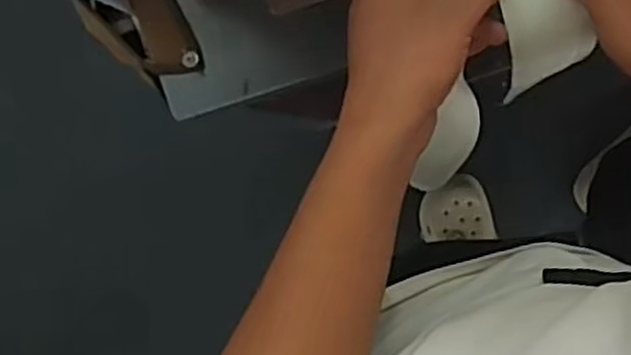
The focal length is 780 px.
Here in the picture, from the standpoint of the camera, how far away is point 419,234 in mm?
1246

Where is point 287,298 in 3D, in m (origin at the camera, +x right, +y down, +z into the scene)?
(-0.012, 0.059, 0.388)

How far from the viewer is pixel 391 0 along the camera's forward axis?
405 mm

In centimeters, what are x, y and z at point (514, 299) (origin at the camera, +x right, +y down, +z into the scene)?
(9.9, 6.1, 37.8)

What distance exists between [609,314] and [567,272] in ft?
0.248

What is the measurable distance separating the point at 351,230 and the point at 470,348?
3.24 inches

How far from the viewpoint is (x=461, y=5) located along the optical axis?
401 millimetres

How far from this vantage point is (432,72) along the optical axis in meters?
0.389

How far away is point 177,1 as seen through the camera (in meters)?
0.606

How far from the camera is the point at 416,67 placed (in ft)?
1.271

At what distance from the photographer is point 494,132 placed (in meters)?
1.234

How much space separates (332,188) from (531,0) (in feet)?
0.534

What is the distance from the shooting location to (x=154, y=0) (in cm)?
61.3

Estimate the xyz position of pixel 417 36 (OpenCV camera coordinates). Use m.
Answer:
(0.052, -0.071, 0.392)

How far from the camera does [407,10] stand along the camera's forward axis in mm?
400
